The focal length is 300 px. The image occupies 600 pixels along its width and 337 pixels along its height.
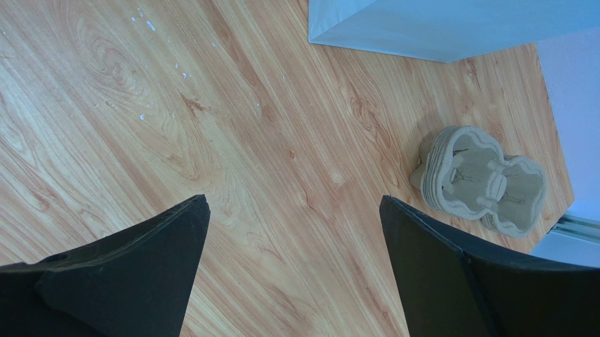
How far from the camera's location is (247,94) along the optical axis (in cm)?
30.2

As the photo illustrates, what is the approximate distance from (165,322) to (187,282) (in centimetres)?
2.1

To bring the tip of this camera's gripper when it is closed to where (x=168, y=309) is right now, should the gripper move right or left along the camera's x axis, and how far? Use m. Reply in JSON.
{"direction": "left", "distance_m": 0.043}

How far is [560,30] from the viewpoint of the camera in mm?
260

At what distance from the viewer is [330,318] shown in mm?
375

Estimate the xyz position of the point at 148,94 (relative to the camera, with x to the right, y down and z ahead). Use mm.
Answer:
(-131, -64, 266)

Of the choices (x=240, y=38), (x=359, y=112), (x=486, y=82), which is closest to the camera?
(x=240, y=38)

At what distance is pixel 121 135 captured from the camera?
261 millimetres

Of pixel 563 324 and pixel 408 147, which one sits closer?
pixel 563 324

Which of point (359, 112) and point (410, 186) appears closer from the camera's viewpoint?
point (359, 112)

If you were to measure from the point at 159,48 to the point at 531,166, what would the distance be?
469 mm

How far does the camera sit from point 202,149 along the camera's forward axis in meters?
0.290

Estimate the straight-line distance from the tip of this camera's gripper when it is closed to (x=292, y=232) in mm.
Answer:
198

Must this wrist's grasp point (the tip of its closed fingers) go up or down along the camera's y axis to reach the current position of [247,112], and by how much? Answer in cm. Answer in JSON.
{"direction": "up", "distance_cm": 7.3}

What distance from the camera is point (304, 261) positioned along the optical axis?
35.1cm

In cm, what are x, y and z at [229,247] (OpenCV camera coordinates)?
(-6.8, 8.3, 31.3)

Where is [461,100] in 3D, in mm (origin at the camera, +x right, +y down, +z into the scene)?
(235, -94, 425)

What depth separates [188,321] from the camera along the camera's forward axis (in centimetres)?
30.4

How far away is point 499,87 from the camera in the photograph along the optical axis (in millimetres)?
455

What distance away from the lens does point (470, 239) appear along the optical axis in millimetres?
90

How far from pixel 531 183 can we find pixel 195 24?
1.556ft

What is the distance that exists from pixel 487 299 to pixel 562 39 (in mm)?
564

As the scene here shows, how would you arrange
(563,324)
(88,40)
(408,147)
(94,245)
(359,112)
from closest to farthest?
(563,324) < (94,245) < (88,40) < (359,112) < (408,147)

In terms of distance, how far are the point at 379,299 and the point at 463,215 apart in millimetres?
156

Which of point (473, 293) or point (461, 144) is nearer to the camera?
point (473, 293)

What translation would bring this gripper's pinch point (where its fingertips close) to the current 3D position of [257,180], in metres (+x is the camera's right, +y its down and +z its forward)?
(-0.040, -0.003, 0.167)

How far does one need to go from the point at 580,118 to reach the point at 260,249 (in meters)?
0.554
